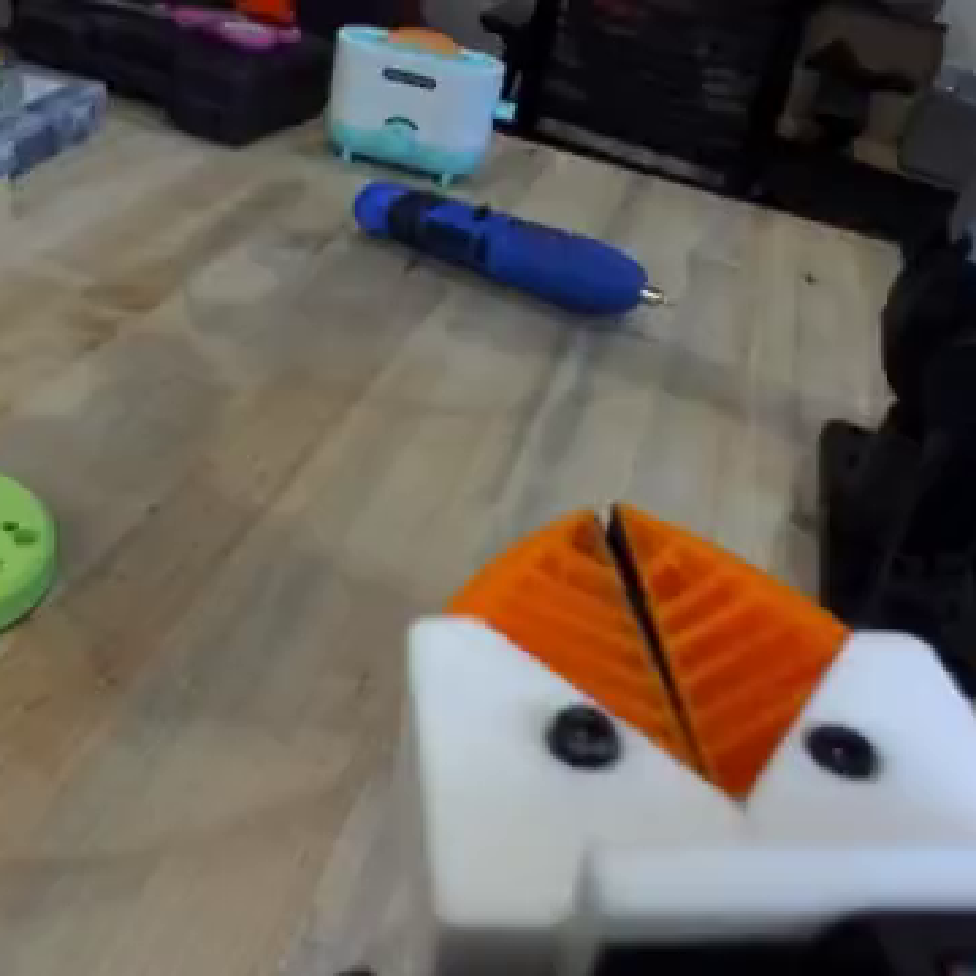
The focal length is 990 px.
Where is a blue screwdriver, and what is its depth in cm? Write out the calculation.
Position in the image: (500, 245)
Endpoints: (355, 199), (648, 297)
Span in the image = √((648 − 355)² + (297 − 199)²) = 309 px
Real span ≈ 21.0 cm
Depth = focal length × real span / span in the image = 990 × 21.0 / 309 = 67.3 cm
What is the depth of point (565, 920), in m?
0.093
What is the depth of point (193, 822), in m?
0.311
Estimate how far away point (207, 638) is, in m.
0.373
